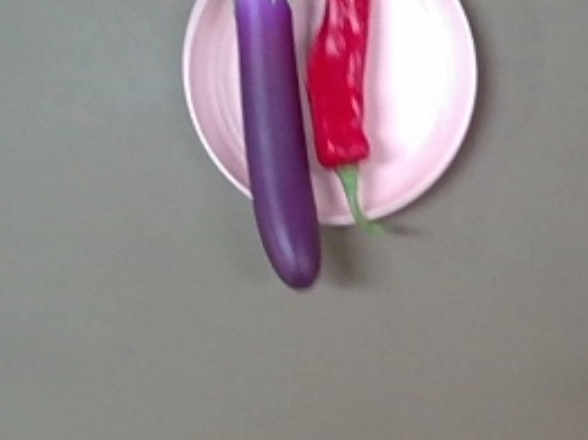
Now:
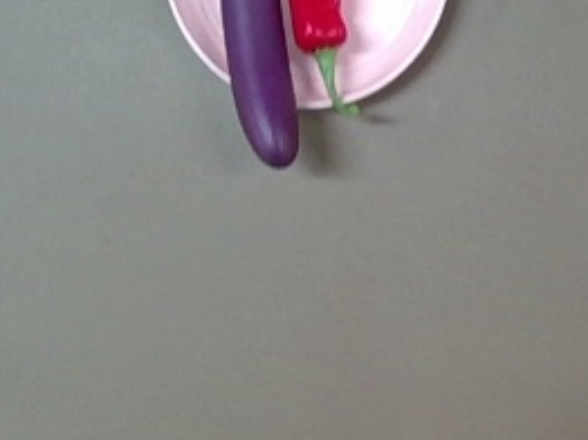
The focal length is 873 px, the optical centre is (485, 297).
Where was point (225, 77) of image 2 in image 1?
[247, 192]
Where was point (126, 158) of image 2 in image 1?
[150, 268]
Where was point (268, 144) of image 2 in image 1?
[289, 264]
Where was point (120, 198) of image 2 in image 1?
[143, 308]
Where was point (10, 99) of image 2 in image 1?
[34, 211]
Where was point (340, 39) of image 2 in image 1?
[362, 155]
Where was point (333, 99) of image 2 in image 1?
[355, 216]
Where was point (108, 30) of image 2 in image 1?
[131, 142]
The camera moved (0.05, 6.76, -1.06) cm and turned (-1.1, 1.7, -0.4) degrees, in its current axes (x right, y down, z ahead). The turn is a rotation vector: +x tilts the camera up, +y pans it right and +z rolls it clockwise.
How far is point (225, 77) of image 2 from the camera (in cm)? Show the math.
Same point in image 1: (247, 192)
Lens distortion: small
Without the rotation = (247, 192) rotated by (1.1, -1.7, 0.4) degrees = (219, 172)
Disparity in y = 172 - 77 = 95 px
Pixels from centre = 172 - 297 = -125 px
Depth = (focal length · move down - pixels from centre · move ahead) / disparity = (873 · 6.76 - (-125) · (-1.06)) / 95 = (5901.48 - 132.5) / 95 = 5768.98 / 95 = 60.7 cm
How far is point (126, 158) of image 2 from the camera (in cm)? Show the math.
Same point in image 1: (150, 268)
Lens distortion: small
Without the rotation = (150, 268) rotated by (1.1, -1.7, 0.4) degrees = (120, 248)
Disparity in y = 248 - 158 = 90 px
Pixels from centre = 248 - 297 = -49 px
Depth = (focal length · move down - pixels from centre · move ahead) / disparity = (873 · 6.76 - (-49) · (-1.06)) / 90 = (5901.48 - 51.94) / 90 = 5849.54 / 90 = 65.0 cm
